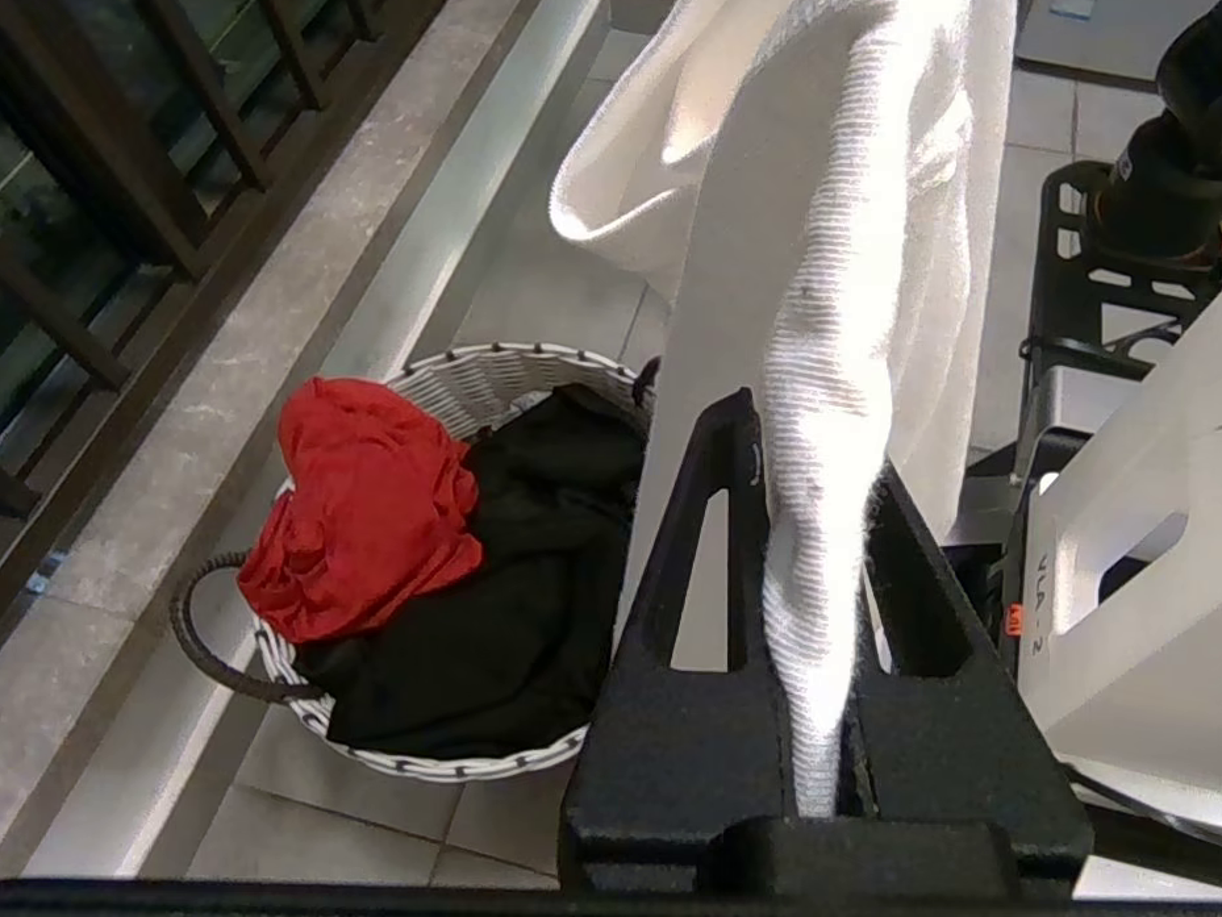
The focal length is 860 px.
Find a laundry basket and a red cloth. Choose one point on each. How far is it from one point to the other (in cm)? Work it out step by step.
Laundry basket: at (466, 382), depth ≈ 72.5 cm
Red cloth: at (366, 544), depth ≈ 60.9 cm
Offset in the image plane ≈ 13.2 cm
Depth offset = 72.5 - 60.9 = 11.6 cm
Straight-line distance = √(offset in the image plane² + depth offset²) = √(13.2² + 11.6²) = 17.6 cm
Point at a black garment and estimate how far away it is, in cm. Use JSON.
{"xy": [471, 682], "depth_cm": 60.8}
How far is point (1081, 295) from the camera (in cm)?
59.1
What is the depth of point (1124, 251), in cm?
56.5
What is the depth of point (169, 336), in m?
0.74
